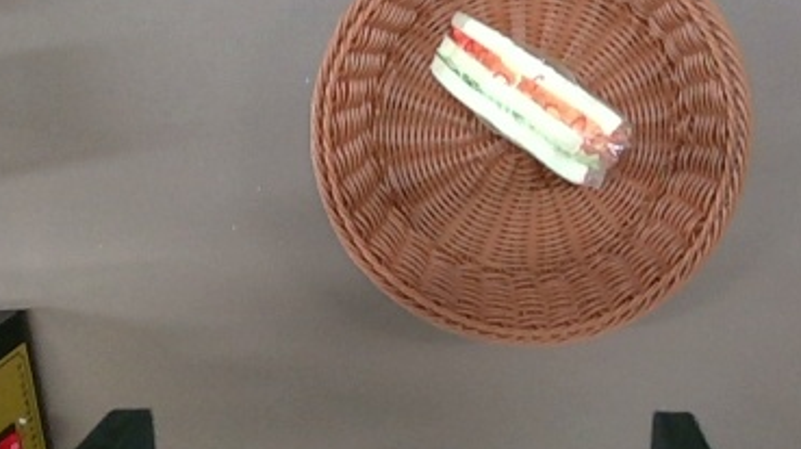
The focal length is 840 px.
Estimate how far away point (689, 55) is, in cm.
56.9
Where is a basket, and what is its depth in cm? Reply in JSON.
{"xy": [424, 209], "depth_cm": 61.4}
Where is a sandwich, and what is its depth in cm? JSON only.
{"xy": [528, 103], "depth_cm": 51.3}
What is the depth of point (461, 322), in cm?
58.7
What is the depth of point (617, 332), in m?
0.643
